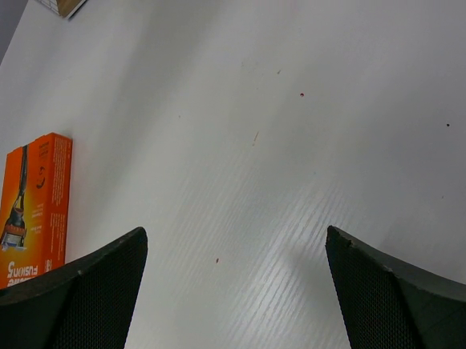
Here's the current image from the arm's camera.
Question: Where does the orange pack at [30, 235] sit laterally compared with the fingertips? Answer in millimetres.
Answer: left by 221mm

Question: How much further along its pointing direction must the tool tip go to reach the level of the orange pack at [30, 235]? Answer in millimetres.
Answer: 102mm

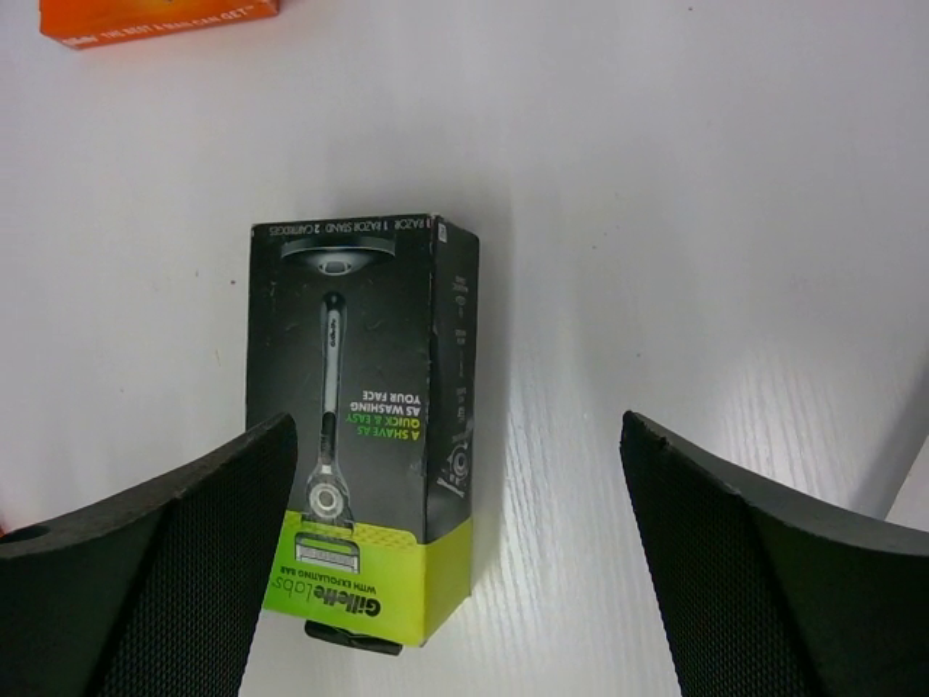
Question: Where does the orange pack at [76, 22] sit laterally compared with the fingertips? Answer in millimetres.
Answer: left by 243mm

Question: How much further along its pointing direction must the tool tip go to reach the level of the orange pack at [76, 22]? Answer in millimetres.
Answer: 314mm

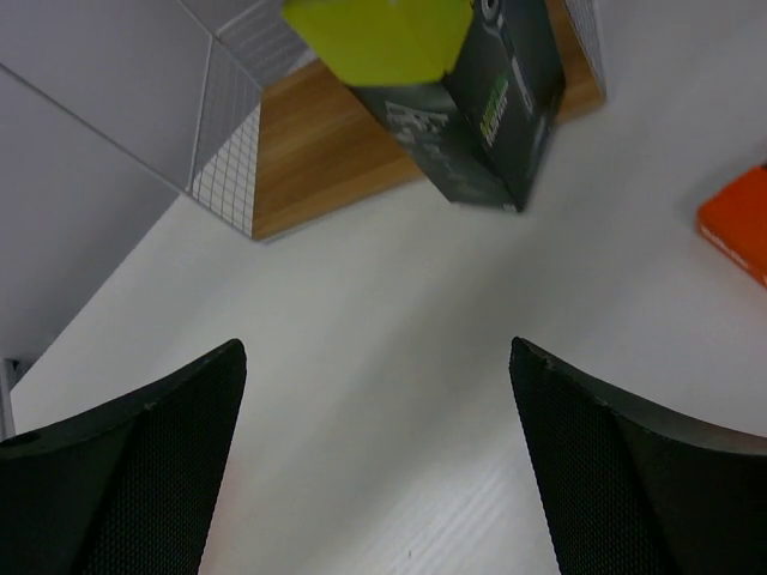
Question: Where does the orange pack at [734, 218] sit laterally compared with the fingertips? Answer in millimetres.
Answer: right by 176mm

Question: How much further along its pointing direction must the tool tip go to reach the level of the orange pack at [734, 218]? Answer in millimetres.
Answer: 92mm

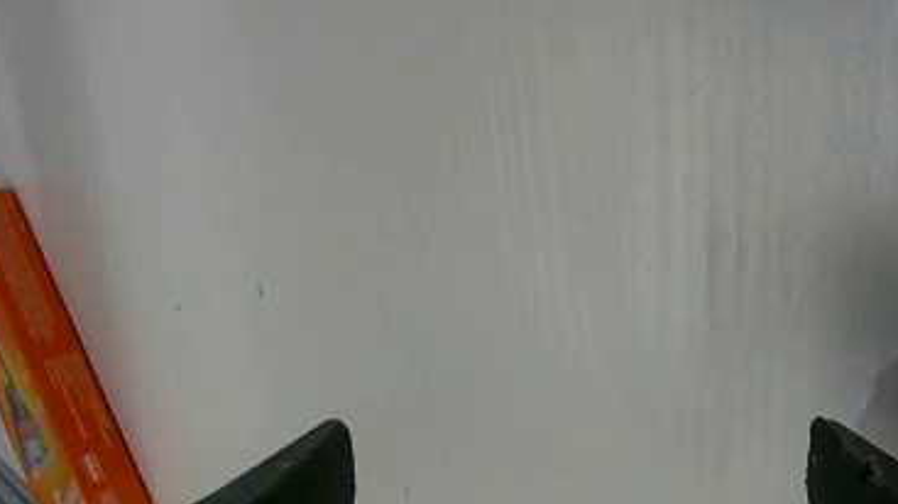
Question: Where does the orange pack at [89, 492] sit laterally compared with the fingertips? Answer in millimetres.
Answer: left by 223mm

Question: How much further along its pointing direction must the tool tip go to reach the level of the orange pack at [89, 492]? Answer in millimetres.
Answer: 138mm

